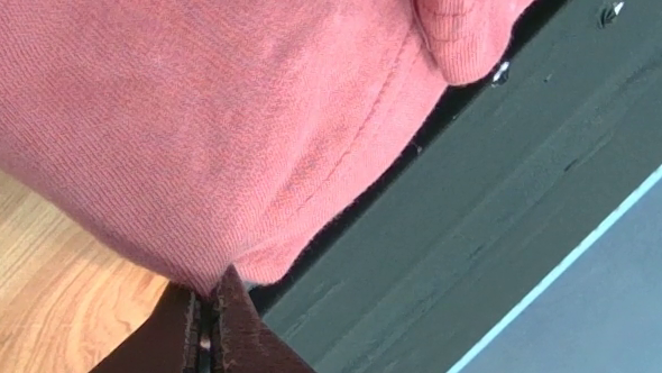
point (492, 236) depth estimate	267 millimetres
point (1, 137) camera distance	121 millimetres
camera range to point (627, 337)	419 millimetres
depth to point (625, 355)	436 millimetres
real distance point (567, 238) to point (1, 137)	234 millimetres
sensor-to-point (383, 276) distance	247 millimetres
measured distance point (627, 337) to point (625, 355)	22 millimetres
